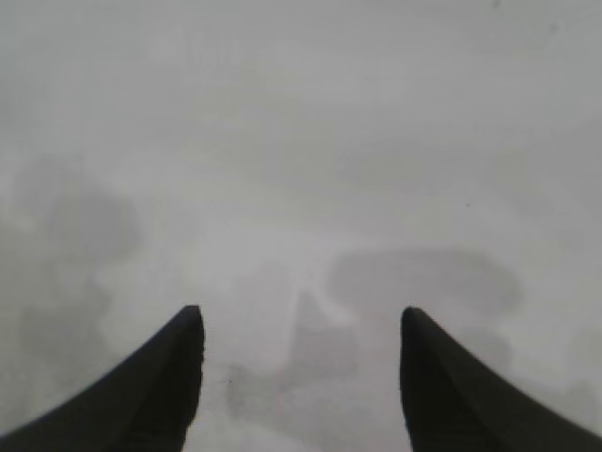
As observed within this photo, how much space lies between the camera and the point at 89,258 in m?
0.28

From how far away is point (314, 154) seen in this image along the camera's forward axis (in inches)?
10.86

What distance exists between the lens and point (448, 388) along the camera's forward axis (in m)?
0.09

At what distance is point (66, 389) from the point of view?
0.26 meters

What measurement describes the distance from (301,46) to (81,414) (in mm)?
263

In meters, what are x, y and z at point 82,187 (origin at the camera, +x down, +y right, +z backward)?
(-0.017, -0.132, -0.289)

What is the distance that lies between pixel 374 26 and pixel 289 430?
0.23 m

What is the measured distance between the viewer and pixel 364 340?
237mm

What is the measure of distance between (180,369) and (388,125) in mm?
206

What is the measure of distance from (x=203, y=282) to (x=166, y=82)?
0.13 meters

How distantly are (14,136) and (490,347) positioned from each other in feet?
1.00

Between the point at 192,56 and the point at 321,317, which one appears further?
the point at 192,56

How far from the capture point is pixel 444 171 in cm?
25.9

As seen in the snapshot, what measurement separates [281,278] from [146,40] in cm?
18.3

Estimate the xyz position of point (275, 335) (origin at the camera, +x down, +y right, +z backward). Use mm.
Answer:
(60, -15, -244)

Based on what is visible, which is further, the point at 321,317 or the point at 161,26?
the point at 161,26

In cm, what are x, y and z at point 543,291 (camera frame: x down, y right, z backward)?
(3.6, 11.5, -23.4)

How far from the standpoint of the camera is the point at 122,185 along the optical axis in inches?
11.26

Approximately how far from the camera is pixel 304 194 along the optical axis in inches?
10.60

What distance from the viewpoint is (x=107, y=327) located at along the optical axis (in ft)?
0.86
